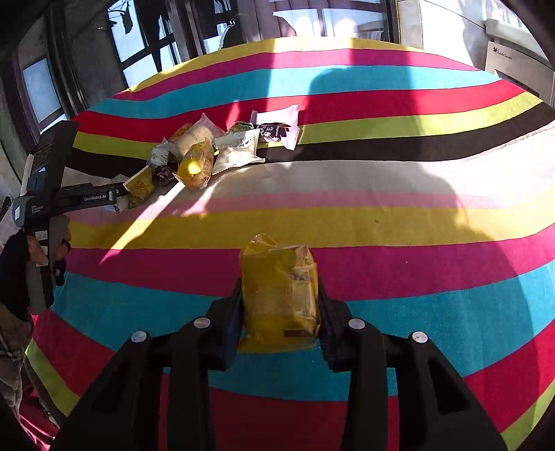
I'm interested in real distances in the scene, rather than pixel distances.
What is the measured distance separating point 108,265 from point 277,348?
0.214 m

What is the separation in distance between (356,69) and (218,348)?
1.368 ft

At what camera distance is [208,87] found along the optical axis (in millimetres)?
317

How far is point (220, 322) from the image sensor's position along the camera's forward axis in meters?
0.079

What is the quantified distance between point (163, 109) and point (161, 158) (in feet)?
0.500

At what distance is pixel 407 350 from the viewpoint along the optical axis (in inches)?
2.43

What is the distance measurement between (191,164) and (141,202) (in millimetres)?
110

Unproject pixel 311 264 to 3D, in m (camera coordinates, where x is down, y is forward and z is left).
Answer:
(0.015, 0.097, -0.015)

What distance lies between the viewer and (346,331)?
7.5 cm

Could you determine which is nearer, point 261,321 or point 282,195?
point 261,321

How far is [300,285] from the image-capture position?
0.296ft

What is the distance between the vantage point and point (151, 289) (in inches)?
6.15

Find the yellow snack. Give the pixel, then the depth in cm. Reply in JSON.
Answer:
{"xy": [279, 291], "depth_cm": 9.1}

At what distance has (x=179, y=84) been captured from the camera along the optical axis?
1.057 feet

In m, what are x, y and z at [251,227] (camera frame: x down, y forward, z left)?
(-0.003, 0.187, 0.024)

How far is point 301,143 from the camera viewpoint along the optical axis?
27.6 centimetres

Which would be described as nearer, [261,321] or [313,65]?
[261,321]

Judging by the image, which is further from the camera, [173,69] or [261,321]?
[173,69]
